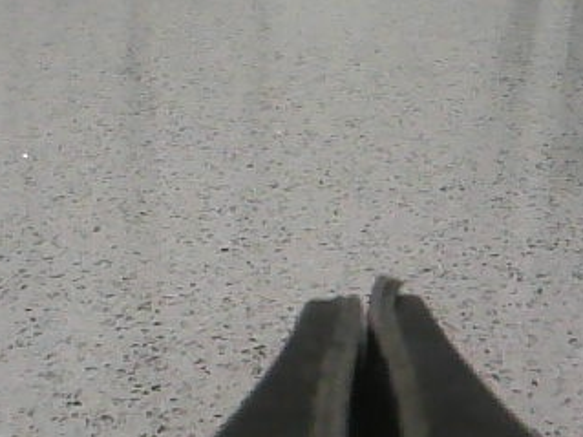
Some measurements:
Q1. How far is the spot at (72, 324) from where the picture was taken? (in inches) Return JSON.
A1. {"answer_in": 10.6}

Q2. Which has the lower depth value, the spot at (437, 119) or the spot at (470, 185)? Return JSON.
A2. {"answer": "spot at (470, 185)"}

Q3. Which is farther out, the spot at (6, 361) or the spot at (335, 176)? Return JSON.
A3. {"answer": "spot at (335, 176)"}

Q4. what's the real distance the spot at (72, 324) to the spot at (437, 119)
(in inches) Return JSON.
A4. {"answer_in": 7.7}

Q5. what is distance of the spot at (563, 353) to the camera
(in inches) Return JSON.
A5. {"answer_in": 9.7}

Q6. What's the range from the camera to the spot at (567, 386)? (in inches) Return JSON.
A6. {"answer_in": 9.3}

